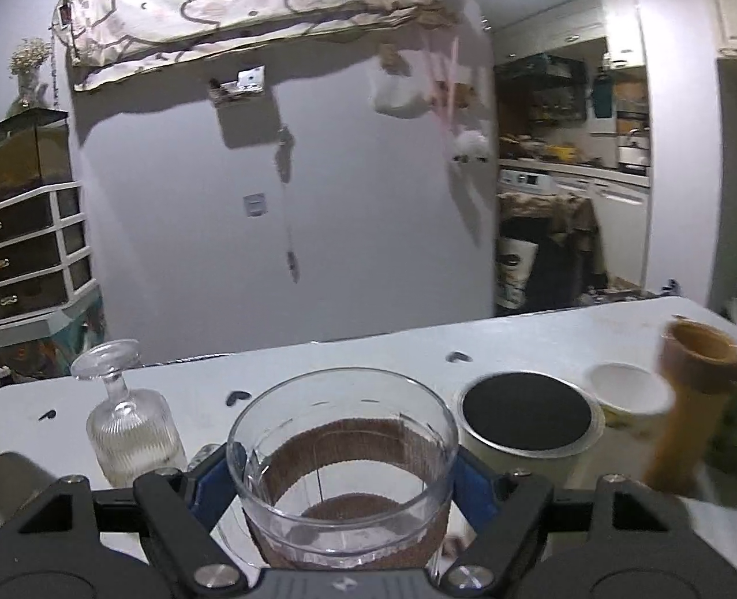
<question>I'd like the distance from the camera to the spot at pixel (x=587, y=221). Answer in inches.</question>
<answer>51.9 inches</answer>
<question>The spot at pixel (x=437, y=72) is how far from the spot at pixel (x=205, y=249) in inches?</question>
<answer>29.9 inches</answer>
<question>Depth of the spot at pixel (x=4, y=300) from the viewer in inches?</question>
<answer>29.6 inches</answer>
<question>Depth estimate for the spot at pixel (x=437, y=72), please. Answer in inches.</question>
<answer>39.8 inches</answer>
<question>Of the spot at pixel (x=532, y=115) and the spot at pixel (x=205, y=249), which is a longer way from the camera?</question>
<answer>the spot at pixel (x=532, y=115)</answer>
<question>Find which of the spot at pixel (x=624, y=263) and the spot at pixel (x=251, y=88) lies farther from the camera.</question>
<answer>the spot at pixel (x=624, y=263)</answer>
